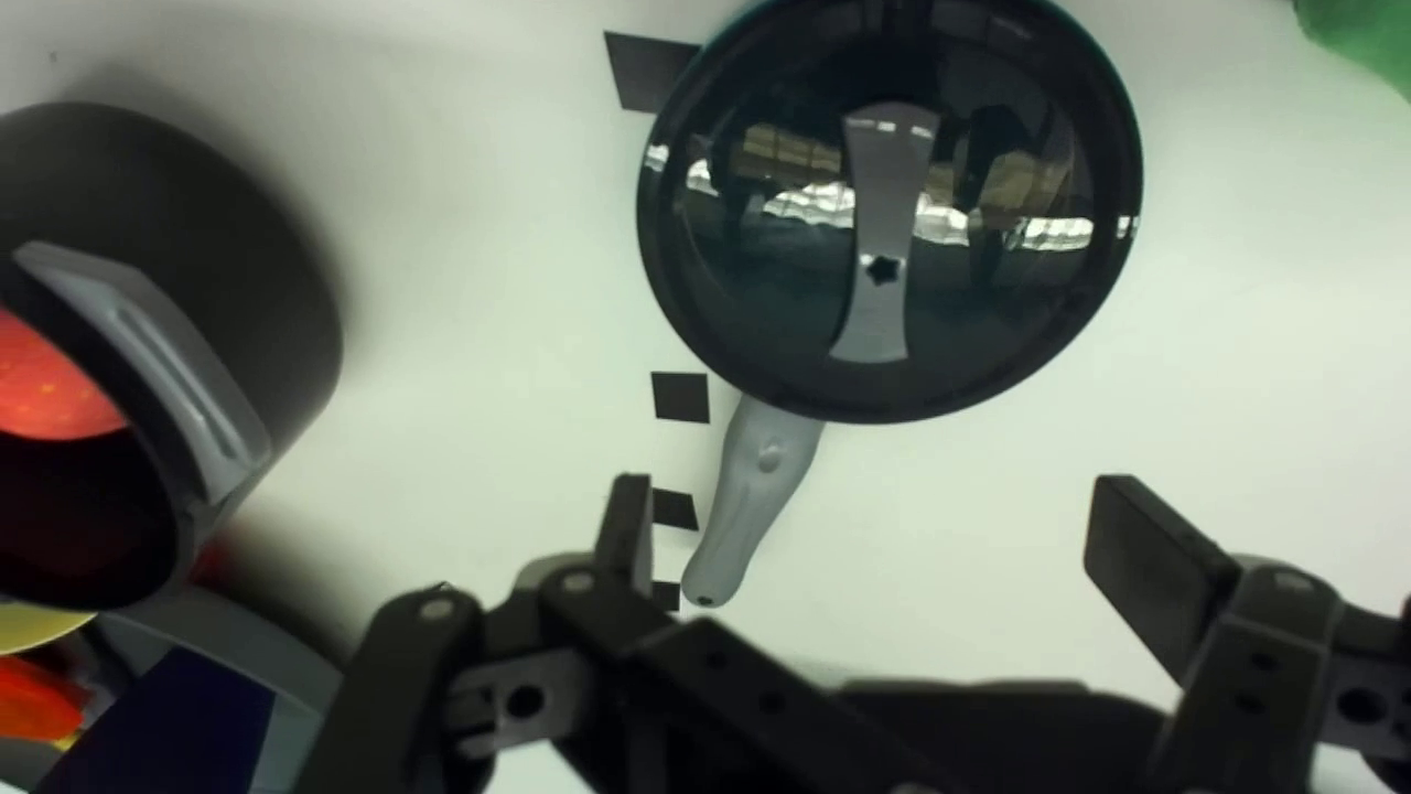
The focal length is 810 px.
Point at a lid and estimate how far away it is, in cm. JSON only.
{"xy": [889, 191], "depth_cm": 17.8}
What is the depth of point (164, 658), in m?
0.36
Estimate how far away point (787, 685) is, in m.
0.09
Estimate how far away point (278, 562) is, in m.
0.34
